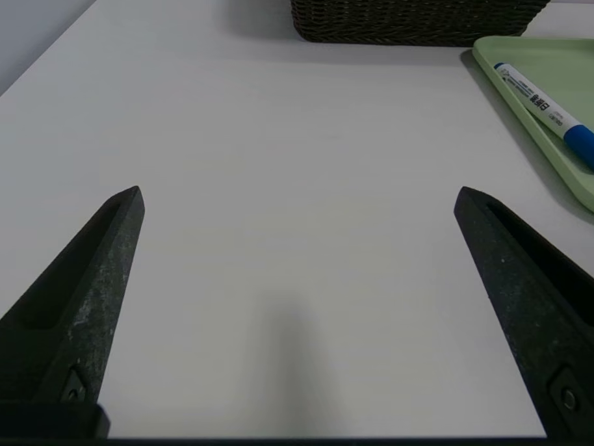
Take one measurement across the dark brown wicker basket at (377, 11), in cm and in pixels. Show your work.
Actual size ≈ 23.6 cm
Edge pixels: (292, 12), (538, 12)
Apparent size = 538 − 292 = 246 px
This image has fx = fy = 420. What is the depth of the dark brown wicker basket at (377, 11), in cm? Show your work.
Distance = focal length × actual size / apparent size = 420 × 23.6 / 246 = 40.3 cm
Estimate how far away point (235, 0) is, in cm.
52.9
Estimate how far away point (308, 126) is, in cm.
32.6
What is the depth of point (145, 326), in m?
0.201
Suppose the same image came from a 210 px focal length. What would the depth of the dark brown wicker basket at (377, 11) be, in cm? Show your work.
Distance = focal length × actual size / apparent size = 210 × 23.6 / 246 = 20.1 cm
